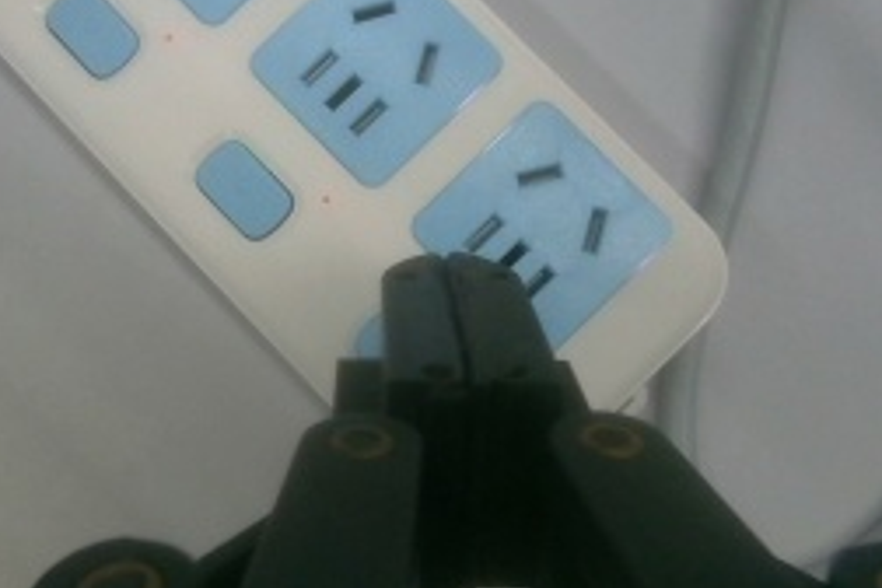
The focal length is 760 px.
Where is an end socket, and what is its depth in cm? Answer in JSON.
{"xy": [537, 222], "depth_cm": 13.4}
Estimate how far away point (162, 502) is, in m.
0.164
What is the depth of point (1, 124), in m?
0.171
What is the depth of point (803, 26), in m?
0.162
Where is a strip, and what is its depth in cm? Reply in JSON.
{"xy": [162, 71], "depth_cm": 14.0}
